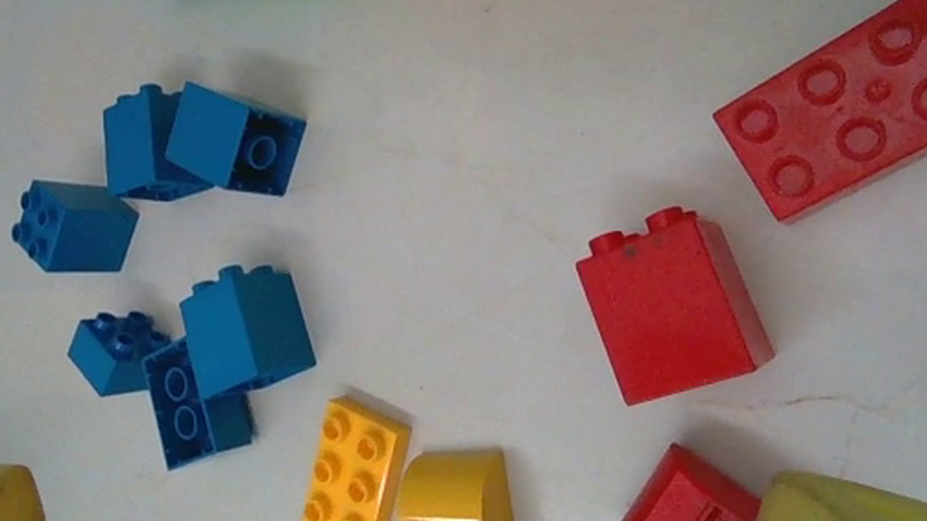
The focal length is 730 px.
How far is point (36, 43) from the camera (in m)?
0.404
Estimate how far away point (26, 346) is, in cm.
40.0
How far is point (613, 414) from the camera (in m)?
0.212
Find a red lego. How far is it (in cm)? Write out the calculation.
Pixel: (892, 89)
Endpoints: (847, 33), (920, 153)
Size in the image = √((920 - 847)² + (153 - 33)²) = 140 px
True size ≈ 3.1 cm
Distance = focal length × true size / size in the image = 730 × 3.1 / 140 = 16.2 cm
